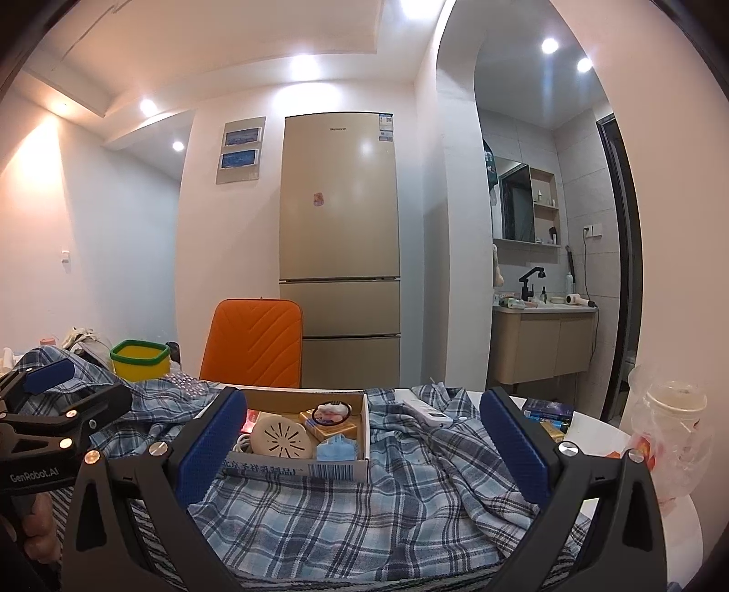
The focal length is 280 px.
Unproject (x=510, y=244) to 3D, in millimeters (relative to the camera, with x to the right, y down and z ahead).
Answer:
(1005, -433, 1717)

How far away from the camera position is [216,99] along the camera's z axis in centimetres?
150.7

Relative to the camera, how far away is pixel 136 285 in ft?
7.678

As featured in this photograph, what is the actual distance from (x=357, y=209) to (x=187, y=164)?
1475 mm

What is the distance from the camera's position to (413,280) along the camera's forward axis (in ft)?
5.647

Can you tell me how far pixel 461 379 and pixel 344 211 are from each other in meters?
0.991

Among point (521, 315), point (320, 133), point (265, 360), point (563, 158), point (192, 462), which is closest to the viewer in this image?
point (192, 462)

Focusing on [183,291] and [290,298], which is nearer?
[290,298]

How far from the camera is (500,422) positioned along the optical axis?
0.291ft

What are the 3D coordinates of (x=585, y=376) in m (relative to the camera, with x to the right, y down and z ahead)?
(1.575, 0.496, 1.489)

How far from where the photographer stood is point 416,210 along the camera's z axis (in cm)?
167.9

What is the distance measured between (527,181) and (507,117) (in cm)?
61.7

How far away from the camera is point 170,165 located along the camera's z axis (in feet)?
7.931

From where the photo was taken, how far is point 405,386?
5.856ft

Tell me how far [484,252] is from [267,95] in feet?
6.093

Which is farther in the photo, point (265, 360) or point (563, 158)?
point (563, 158)

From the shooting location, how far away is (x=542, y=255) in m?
1.734
